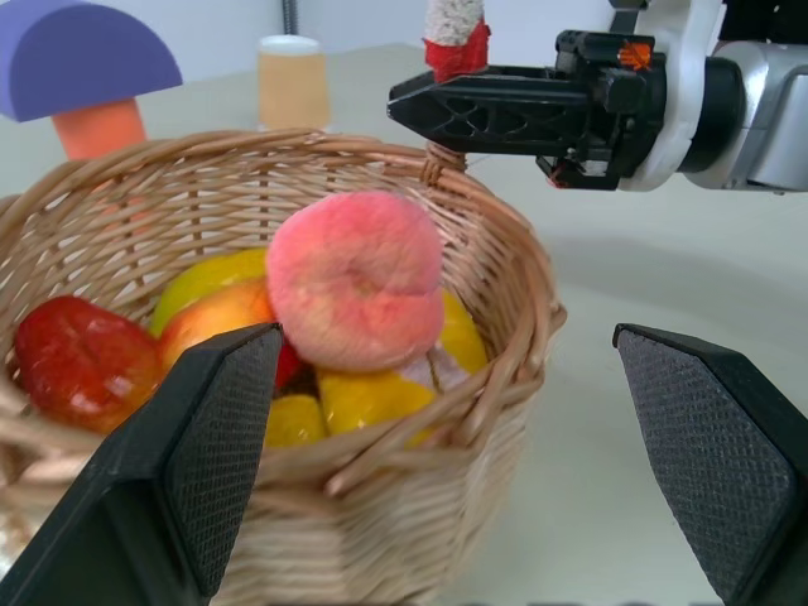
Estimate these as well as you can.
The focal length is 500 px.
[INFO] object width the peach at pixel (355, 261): 5.7 centimetres
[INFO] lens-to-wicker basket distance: 11.3 centimetres
